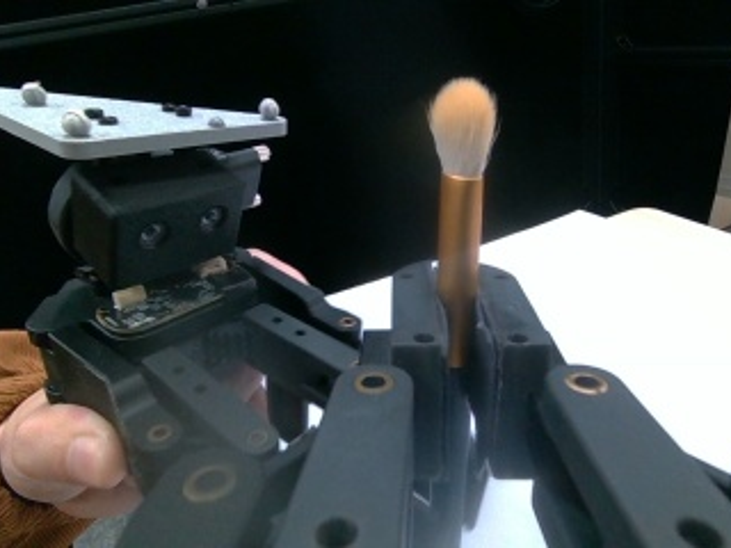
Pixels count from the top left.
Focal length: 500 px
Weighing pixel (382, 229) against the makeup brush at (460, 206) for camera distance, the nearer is the makeup brush at (460, 206).
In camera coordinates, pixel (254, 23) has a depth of 42.0 inches.
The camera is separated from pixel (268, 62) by 43.3 inches.
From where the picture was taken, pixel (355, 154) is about 48.9 inches away.
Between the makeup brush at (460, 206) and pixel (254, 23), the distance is 44.8 inches.
